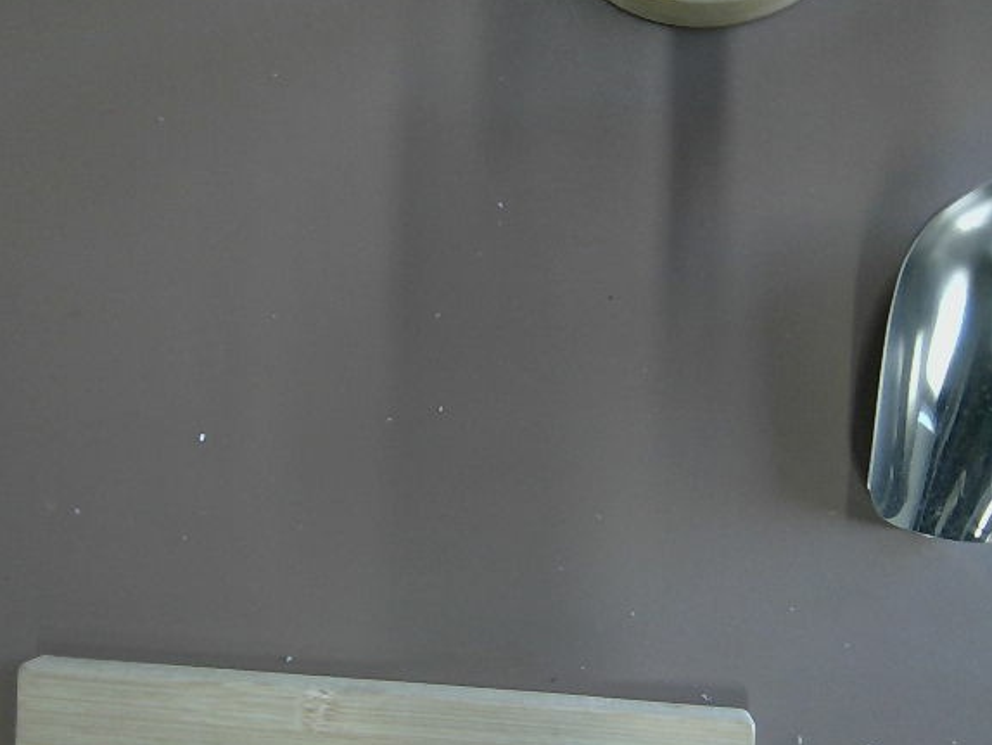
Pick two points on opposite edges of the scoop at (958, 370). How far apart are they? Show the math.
Actual size ~ 13.3 cm
Edges: (958, 201), (958, 540)
Apparent size = 540 - 201 = 339 px
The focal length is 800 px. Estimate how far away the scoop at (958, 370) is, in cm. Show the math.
Distance from the camera = focal length * actual size / apparent size = 800 * 13.3 / 339 = 31.4 cm
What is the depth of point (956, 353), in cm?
31.3
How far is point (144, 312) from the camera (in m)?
0.378
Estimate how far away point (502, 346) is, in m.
0.358
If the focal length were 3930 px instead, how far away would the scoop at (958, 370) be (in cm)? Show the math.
Distance from the camera = focal length * actual size / apparent size = 3930 * 13.3 / 339 = 154.2 cm
